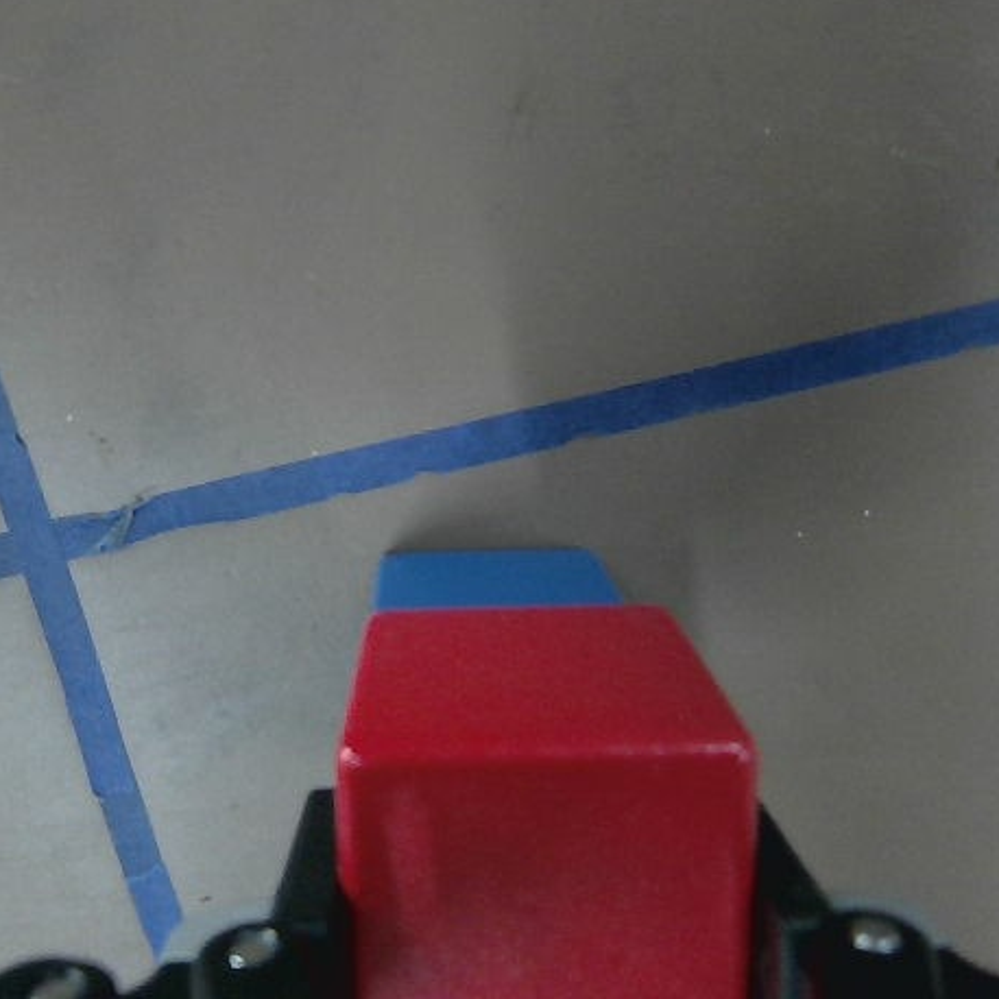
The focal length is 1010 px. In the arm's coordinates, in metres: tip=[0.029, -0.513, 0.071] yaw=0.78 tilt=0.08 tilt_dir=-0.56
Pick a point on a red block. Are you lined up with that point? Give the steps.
Red block: pixel (550, 814)
Spot straight below the gripper: (501, 673)
Gap right in the picture ≈ -0.001 m
Gap up in the picture ≈ 0.028 m (as if seen from straight overhead; perspective puts the point's pixel below the landing spot)
Picture right, in the arm's axes = (cos(yaw), sin(yaw)) = (cos(0.78), sin(0.78)) = (0.711, 0.703)
Picture up, in the arm's axes = (-sin(yaw), cos(yaw)) = (-0.703, 0.711)
Move = gap right × picture right + gap up × picture up = -0.001 × (0.711, 0.703) + 0.028 × (-0.703, 0.711) = (-0.020, 0.019) m
New position = tip + move = (0.029, -0.513) + (-0.020, 0.019) = (0.009, -0.494) m
Distance to move = √((-0.020)² + 0.019²) = 0.028 m
Lined up (within 0.02 m)? 0.028 ≥ 0.02, so no
